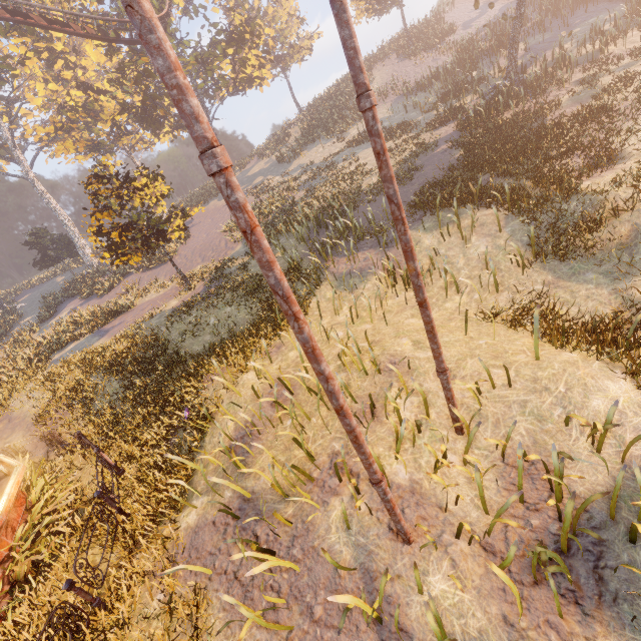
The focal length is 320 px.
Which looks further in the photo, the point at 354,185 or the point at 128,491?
the point at 354,185

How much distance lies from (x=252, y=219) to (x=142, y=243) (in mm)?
16340

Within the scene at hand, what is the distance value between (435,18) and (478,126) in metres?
34.9

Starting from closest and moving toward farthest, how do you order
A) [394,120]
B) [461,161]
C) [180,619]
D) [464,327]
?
[180,619]
[464,327]
[461,161]
[394,120]

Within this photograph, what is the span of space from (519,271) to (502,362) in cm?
416

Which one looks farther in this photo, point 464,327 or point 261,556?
point 464,327

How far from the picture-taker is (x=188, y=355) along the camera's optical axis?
13.1m

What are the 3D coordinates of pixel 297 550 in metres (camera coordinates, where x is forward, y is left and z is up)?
(5.23, 0.37, -3.75)

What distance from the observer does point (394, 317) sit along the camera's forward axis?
1002 cm

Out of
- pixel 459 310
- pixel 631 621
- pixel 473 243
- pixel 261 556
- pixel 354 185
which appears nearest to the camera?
pixel 631 621

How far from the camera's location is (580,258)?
866 cm

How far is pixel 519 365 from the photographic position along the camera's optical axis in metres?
6.45

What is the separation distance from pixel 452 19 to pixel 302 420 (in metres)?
49.6

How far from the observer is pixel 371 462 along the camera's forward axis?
387 centimetres

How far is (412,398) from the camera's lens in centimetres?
671

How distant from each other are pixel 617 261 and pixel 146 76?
31.3 m

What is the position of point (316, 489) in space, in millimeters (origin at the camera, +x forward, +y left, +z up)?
(5824, 64, -3067)

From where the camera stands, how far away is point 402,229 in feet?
13.4

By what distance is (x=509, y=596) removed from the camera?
411cm

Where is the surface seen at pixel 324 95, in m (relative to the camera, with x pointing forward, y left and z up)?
(41.50, -0.45, 29.11)

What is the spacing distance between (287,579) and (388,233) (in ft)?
38.4

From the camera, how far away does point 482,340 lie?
7.74 metres
